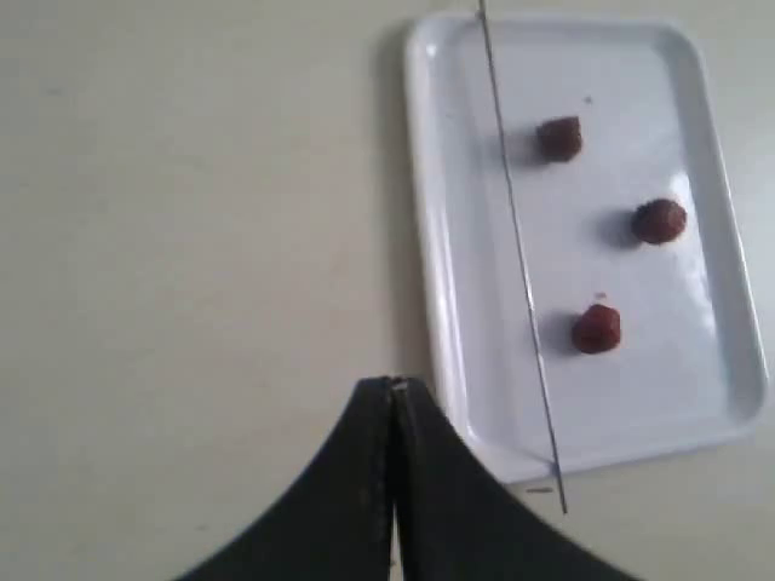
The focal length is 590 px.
Compared with the fingertips, the thin metal skewer at pixel (488, 45) sits off to the side by 5.8 centimeters to the right.
Looking down the gripper's axis, the fingertips are behind the white tray at pixel (682, 386) by 18.6 centimeters.
Centering the tool tip on the white tray at pixel (682, 386) calls for a sideways translation of 16.2 centimeters to the right.
The fingertips would draw even with the thin metal skewer at pixel (488, 45) after a forward move of 26.9 centimeters.
